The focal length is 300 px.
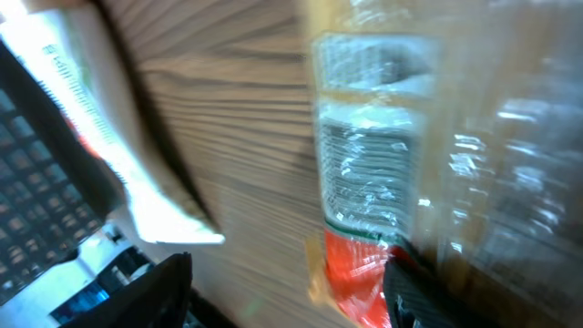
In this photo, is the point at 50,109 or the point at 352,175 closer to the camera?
the point at 352,175

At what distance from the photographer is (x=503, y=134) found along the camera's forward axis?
70 millimetres

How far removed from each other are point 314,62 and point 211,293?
1.210 ft

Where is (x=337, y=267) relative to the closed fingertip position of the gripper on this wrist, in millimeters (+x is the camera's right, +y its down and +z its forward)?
(18, 4, 14)

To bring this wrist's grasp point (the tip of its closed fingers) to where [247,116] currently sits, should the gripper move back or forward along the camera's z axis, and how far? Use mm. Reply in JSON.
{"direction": "forward", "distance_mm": 39}

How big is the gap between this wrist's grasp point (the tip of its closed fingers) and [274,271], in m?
0.12

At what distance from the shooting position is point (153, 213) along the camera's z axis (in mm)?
219

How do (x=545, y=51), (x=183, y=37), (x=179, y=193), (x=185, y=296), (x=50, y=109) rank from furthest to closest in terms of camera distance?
(x=50, y=109) → (x=179, y=193) → (x=183, y=37) → (x=185, y=296) → (x=545, y=51)

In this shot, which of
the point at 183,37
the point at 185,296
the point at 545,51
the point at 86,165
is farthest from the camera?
the point at 86,165

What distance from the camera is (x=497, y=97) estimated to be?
6.7cm

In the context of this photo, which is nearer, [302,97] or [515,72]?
[515,72]

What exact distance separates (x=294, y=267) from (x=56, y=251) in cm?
43.3

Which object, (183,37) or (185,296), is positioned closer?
(185,296)

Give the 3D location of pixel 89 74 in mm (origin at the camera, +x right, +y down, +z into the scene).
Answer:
(-107, -47, 157)

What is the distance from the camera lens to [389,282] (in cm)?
9.1

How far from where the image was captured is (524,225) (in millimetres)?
77

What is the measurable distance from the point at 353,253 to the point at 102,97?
0.512ft

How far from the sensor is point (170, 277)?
0.262 feet

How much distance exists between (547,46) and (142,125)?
0.661ft

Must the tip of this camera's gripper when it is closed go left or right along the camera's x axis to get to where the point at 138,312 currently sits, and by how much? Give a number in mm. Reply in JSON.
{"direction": "left", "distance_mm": 33}

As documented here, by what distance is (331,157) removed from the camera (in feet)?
0.31

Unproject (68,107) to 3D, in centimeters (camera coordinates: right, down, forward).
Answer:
(-12.4, -3.1, 16.5)

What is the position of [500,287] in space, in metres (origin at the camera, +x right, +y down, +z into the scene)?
(0.064, 0.038, 0.089)

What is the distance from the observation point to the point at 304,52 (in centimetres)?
9.6

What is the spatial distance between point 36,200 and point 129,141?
350 mm

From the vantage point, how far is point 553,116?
6.3cm

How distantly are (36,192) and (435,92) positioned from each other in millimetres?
518
